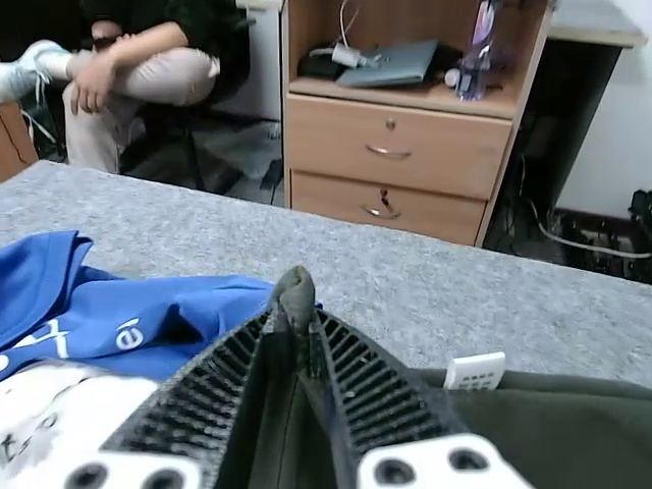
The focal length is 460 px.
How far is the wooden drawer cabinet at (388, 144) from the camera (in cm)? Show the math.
True size ≈ 48.2 cm
Edge pixels: (287, 130), (499, 160)
Size in the image = sqrt((499 - 287)^2 + (160 - 130)^2) = 214 px
Depth = focal length * true size / size in the image = 460 * 48.2 / 214 = 103.6 cm
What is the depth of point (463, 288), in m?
0.366
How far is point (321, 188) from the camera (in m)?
1.188
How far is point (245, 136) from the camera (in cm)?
190.2
